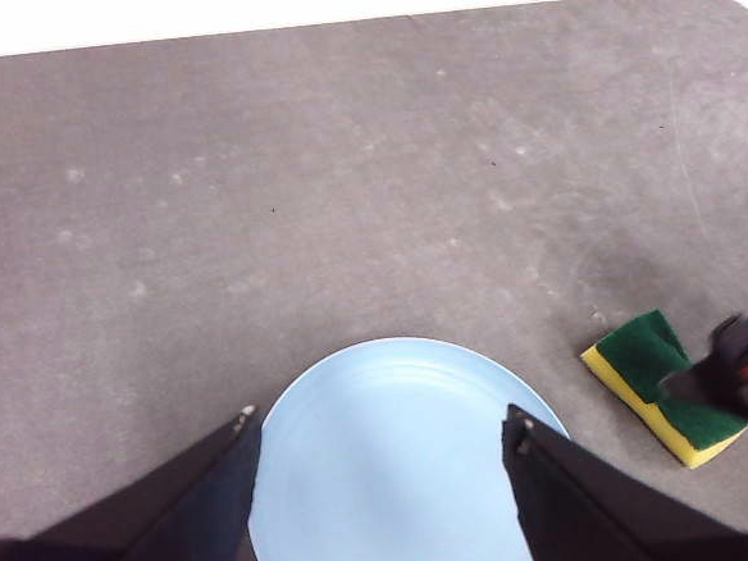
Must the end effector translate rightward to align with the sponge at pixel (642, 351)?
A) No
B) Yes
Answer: B
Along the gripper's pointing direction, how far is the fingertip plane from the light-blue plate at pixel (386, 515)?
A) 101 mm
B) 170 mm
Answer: B
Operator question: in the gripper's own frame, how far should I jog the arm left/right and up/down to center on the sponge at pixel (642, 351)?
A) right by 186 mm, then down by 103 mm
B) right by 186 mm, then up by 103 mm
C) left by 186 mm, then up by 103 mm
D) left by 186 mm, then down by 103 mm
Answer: A
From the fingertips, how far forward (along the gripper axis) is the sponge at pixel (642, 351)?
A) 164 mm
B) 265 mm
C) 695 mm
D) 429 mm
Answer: B
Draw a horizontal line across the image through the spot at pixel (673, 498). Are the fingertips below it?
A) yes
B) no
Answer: B
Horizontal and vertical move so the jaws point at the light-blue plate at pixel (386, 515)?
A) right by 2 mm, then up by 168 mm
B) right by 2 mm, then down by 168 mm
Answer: B
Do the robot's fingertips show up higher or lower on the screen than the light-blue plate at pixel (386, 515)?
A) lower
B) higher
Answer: B
